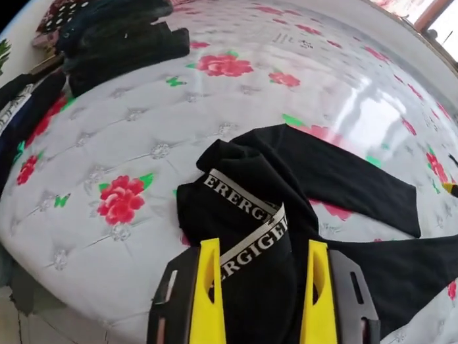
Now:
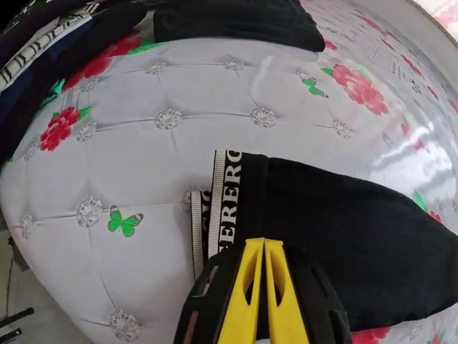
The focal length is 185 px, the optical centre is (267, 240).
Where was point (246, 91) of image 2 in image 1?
[124, 106]
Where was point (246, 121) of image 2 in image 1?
[122, 123]
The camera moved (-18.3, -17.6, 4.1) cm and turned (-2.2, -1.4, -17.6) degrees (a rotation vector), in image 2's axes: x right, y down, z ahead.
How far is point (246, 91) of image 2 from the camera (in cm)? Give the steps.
Match in image 1: (124, 106)
Lens distortion: too large to triangulate
Depth by eye ~ 23.5 cm
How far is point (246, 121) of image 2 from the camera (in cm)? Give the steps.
Match in image 1: (122, 123)
Lens distortion: too large to triangulate
Depth by eye ~ 22.9 cm
